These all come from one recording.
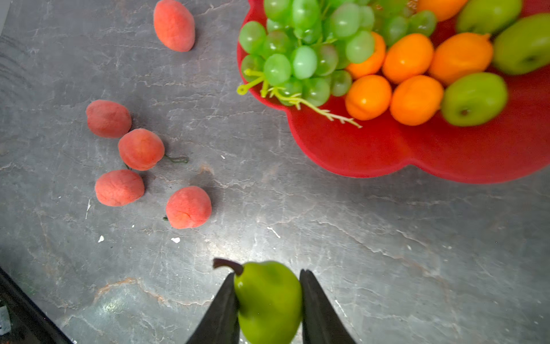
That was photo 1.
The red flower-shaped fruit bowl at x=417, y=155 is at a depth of 12 centimetres.
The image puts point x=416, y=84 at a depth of 14 centimetres.
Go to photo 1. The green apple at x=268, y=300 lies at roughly 7 centimetres from the camera.
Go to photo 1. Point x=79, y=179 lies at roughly 27 centimetres from the camera.
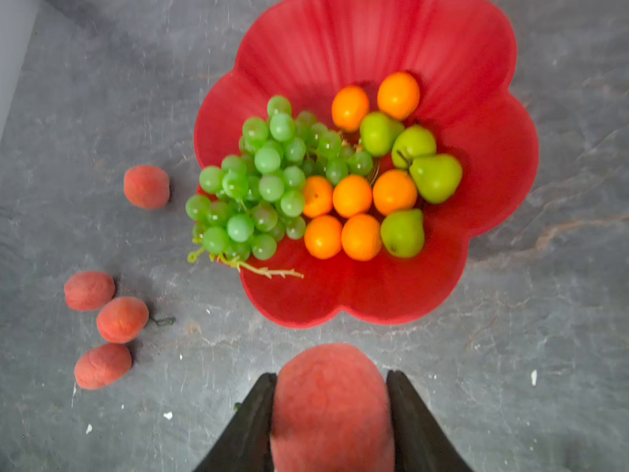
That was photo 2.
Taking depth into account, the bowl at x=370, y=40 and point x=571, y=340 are 25 centimetres apart.
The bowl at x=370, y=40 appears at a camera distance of 22 centimetres.
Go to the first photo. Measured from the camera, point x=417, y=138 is 14 centimetres away.
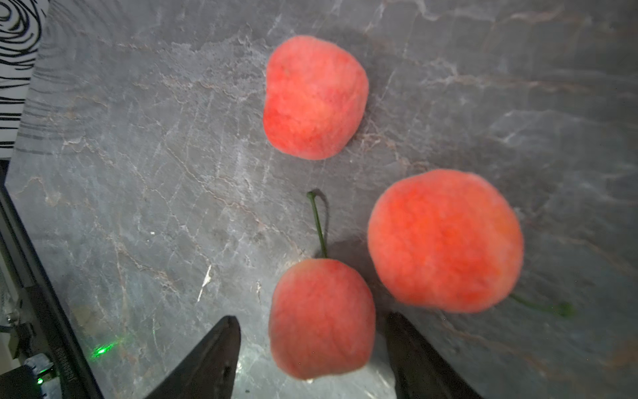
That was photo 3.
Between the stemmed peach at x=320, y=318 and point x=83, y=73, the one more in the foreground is the stemmed peach at x=320, y=318.
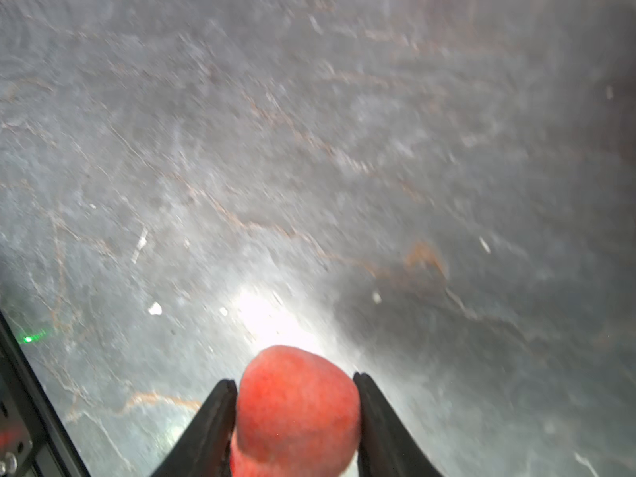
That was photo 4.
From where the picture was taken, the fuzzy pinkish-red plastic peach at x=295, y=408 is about 7 centimetres away.
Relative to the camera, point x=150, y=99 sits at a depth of 18 centimetres.
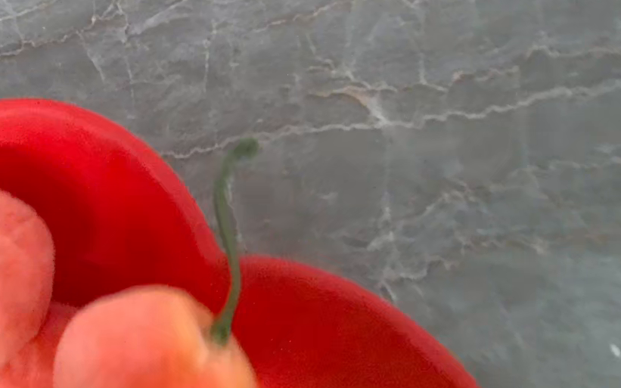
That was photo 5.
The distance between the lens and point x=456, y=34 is 16 centimetres.
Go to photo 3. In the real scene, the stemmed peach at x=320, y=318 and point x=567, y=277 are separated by 8 centimetres, point to point.
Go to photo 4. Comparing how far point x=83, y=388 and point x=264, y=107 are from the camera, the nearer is point x=264, y=107.
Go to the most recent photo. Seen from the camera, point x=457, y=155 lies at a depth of 16 centimetres.
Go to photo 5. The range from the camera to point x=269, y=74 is 16 centimetres.
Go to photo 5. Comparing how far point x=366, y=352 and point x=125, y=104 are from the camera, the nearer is point x=366, y=352.
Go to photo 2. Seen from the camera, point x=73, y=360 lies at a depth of 34 centimetres.
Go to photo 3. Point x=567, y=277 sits 8 centimetres from the camera.
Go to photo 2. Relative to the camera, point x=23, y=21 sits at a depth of 50 centimetres.
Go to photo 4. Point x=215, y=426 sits 7 centimetres from the camera.
